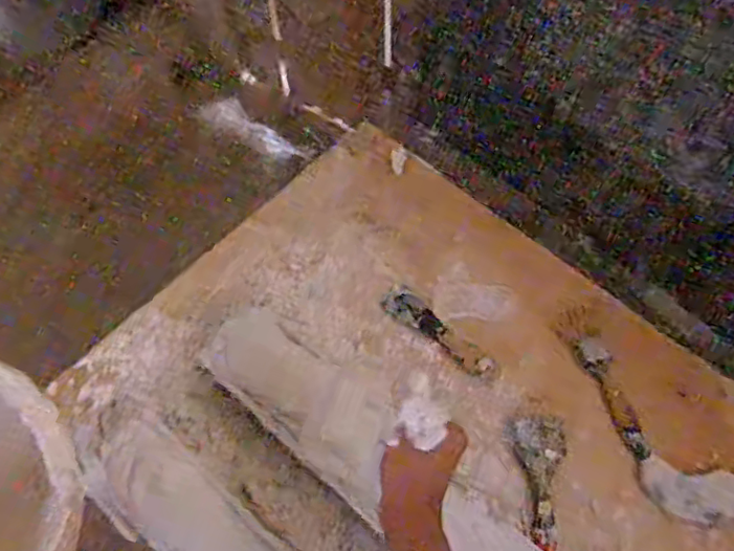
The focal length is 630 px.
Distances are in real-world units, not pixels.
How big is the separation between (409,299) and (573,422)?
0.260 meters

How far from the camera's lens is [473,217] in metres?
0.917

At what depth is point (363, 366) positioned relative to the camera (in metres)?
0.802

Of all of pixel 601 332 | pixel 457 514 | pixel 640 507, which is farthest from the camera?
pixel 601 332

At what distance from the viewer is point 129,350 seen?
2.683 ft

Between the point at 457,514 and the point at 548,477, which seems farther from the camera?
the point at 548,477

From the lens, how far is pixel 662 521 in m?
0.743

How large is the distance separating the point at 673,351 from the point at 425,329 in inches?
13.06

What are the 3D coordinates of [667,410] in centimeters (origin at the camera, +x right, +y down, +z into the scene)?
(39.6, 17.8, 83.3)

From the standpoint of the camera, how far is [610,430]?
0.795m

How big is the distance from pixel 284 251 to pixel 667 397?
56.0cm

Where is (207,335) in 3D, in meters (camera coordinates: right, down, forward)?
(-0.207, 0.078, 0.818)

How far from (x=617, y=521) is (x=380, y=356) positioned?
0.341 m

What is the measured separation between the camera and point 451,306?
899mm

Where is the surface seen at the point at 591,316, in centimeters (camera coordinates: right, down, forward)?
(31.0, 5.8, 87.7)

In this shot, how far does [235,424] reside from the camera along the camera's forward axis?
74.9 cm

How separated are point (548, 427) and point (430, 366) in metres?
0.164

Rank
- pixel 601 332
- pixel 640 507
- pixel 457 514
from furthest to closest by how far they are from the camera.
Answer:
pixel 601 332 > pixel 640 507 > pixel 457 514

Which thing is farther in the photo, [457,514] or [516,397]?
[516,397]

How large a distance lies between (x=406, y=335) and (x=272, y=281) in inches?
8.03

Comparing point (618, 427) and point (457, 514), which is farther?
point (618, 427)

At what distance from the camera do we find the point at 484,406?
79.8 centimetres

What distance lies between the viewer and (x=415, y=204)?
0.946 metres
